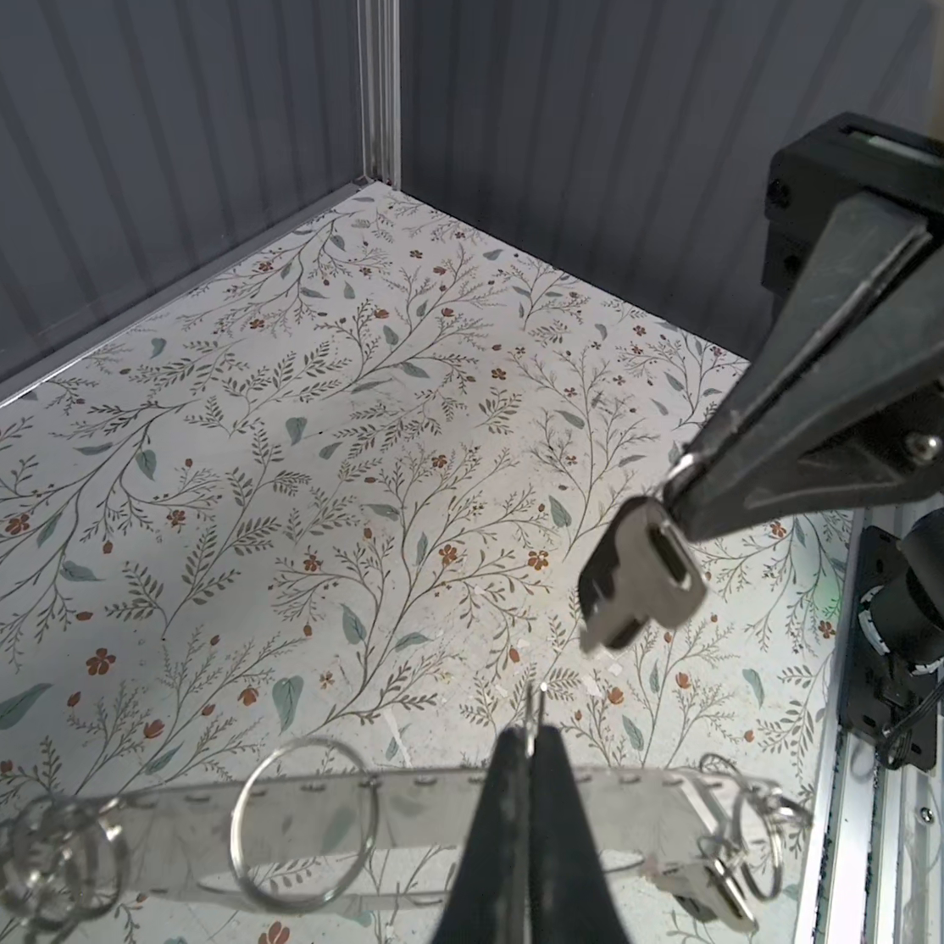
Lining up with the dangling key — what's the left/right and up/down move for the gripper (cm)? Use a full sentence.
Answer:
Centering the claw on the dangling key means moving it 2.7 cm right and 0.3 cm up.
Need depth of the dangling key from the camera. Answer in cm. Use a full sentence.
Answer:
Relative to the camera, the dangling key sits at a depth of 12.8 cm.
